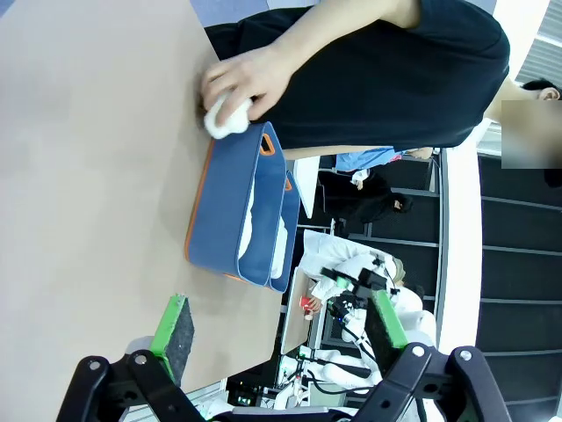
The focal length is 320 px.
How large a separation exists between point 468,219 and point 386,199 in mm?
1639

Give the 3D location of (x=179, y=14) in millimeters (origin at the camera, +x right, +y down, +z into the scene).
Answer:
(-149, -295, 386)

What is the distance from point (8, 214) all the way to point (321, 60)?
1.884ft

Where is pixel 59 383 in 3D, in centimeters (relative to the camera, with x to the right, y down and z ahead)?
(-23.3, 17.6, 24.2)

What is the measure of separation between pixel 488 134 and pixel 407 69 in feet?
14.332

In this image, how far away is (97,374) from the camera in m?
0.081

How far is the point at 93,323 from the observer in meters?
0.302

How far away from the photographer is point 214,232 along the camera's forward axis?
48.4 centimetres

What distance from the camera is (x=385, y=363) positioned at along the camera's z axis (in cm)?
11.1

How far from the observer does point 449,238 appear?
3.871 meters

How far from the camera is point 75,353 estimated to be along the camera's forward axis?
0.889 ft

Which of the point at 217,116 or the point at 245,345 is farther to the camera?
the point at 245,345

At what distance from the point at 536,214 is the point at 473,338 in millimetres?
2028

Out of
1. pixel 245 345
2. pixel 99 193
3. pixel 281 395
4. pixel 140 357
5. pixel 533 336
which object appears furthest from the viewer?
pixel 533 336

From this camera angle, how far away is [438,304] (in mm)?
3850

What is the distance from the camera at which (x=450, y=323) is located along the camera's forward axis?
3664 mm

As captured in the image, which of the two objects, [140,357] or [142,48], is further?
[142,48]

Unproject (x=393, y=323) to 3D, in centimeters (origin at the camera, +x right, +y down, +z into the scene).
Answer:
(4.5, 4.3, 11.8)

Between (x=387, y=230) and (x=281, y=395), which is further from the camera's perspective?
(x=387, y=230)

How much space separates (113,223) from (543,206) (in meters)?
5.197

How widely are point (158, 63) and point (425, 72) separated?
49.1 centimetres

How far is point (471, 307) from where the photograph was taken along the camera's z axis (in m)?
3.622

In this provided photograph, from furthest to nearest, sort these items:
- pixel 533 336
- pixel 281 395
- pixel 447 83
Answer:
pixel 533 336 → pixel 281 395 → pixel 447 83
